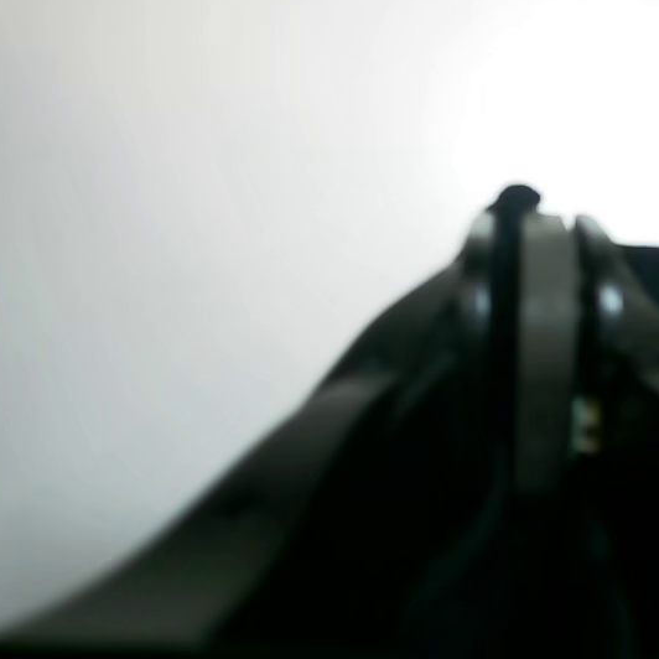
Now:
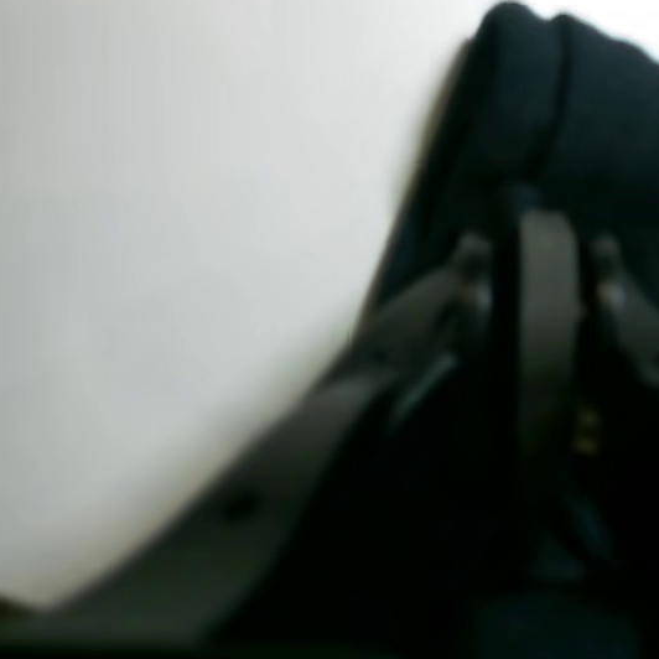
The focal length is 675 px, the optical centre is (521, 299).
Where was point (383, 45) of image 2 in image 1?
out of view
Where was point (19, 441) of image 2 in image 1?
out of view
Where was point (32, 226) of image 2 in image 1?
out of view
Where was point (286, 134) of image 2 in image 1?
out of view
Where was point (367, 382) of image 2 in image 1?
on the gripper
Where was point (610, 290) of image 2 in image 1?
on the gripper
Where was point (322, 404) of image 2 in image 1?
on the gripper
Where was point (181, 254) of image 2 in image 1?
out of view
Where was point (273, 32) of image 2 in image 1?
out of view
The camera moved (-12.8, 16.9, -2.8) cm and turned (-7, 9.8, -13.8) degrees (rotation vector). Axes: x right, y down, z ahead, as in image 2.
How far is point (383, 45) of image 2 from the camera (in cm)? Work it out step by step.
Match in image 1: out of view, so can't triangulate
Depth by eye ≈ 12.8 cm
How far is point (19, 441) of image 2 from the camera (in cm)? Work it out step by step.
Match in image 1: out of view, so can't triangulate
Depth by eye ≈ 11.6 cm
